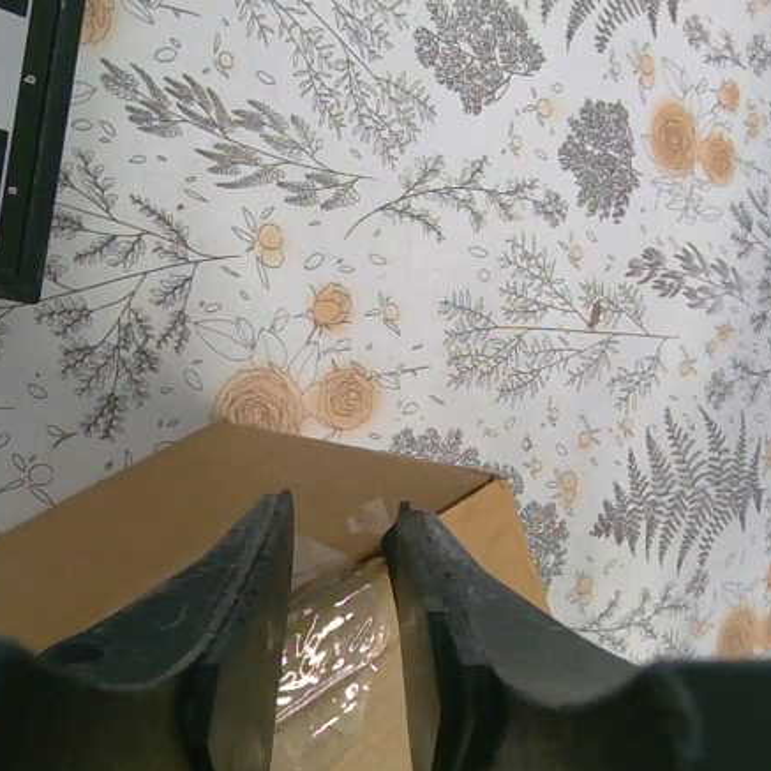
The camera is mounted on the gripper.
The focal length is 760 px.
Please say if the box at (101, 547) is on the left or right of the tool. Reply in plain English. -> For the box at (101, 547), it's left.
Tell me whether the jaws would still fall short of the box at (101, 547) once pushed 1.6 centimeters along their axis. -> yes
